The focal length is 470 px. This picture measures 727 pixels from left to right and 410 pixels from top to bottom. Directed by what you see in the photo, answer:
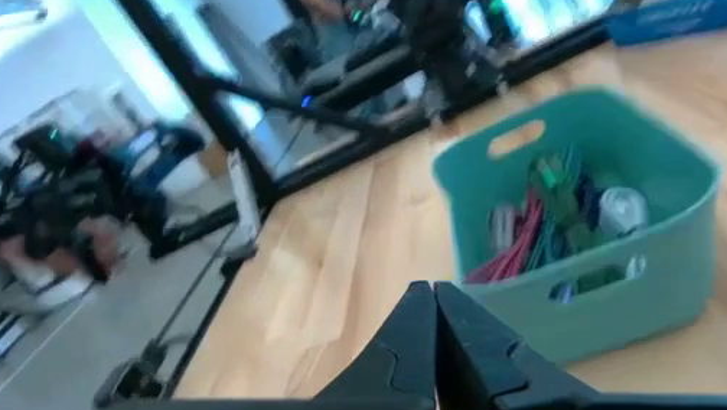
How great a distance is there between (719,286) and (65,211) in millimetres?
827

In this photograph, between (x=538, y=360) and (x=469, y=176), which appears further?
(x=469, y=176)

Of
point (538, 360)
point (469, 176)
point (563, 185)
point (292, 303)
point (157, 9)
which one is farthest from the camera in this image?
point (157, 9)

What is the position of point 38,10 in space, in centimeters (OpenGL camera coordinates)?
(-270.0, 161.1, -412.5)

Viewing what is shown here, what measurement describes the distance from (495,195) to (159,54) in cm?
55.6

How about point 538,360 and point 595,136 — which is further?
point 595,136

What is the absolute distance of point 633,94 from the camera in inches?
19.07

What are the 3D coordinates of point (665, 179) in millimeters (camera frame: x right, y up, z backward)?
(192, 16, -288)

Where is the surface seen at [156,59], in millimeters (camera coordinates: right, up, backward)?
(-302, 212, -716)

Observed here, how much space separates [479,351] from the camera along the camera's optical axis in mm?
70

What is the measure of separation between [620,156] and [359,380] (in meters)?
0.349

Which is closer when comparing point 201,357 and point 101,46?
point 201,357

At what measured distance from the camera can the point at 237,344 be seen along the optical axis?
48.1cm

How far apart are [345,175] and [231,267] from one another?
221mm

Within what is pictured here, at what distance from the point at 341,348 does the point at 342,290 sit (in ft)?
0.271

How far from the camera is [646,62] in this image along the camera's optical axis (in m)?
0.533

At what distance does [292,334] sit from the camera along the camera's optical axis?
1.450 feet

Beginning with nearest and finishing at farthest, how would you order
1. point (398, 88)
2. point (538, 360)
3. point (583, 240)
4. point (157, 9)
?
point (538, 360) → point (583, 240) → point (157, 9) → point (398, 88)

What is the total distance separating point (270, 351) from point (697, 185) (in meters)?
0.360

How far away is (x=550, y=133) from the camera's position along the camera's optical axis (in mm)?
379

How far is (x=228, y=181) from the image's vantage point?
0.883m

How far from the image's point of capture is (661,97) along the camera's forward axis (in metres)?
0.452

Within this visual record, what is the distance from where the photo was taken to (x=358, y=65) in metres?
1.148
